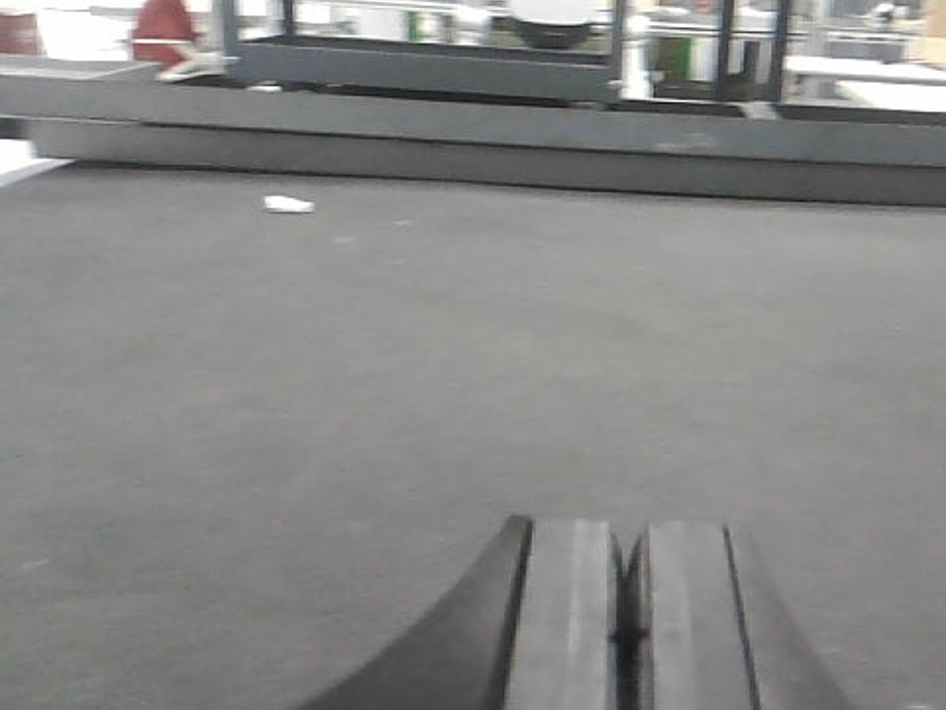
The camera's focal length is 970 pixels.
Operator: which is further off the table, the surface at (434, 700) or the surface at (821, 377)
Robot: the surface at (434, 700)
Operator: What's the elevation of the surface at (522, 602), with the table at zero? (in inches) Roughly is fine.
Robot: 6 in
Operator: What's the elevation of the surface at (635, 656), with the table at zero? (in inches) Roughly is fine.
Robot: 6 in
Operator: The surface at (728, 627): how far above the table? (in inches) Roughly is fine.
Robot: 6 in
